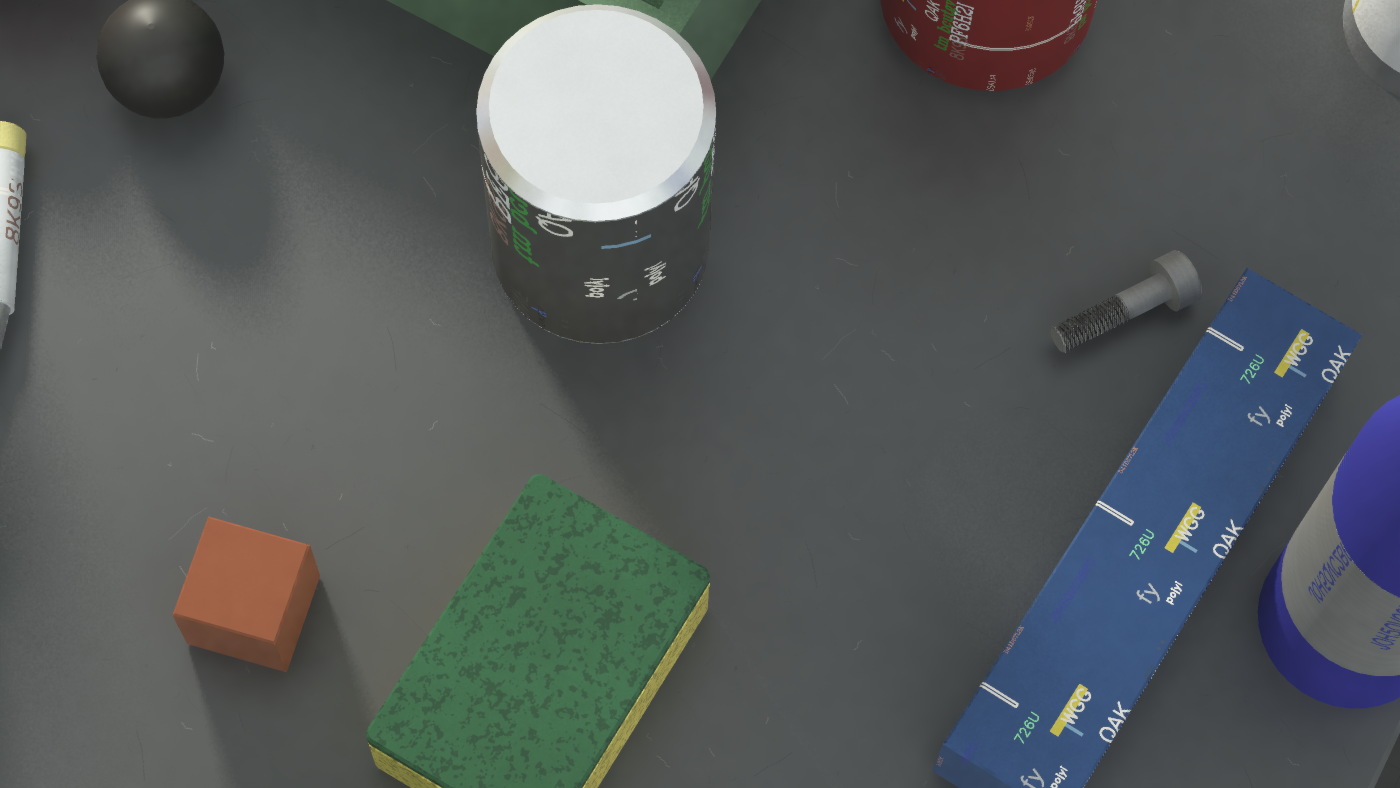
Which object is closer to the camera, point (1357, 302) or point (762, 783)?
point (762, 783)

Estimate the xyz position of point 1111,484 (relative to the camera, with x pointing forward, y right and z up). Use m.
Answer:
(0.975, 0.132, -0.029)

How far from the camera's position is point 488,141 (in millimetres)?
935

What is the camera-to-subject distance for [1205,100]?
3.493 ft

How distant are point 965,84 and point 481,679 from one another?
0.901ft

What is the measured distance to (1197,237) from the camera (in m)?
1.046

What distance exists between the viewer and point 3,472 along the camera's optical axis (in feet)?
3.308

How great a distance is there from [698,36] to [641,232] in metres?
0.099

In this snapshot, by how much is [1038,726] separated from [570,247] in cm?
20.8

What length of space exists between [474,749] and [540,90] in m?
0.204

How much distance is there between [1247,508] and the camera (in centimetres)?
97.3

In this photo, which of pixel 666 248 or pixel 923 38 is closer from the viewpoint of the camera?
pixel 666 248

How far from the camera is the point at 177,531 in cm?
100.2

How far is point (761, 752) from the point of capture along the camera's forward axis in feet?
3.214

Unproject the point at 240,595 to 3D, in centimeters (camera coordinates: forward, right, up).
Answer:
(96.0, -14.5, -6.3)

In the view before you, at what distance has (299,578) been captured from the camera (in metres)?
0.964
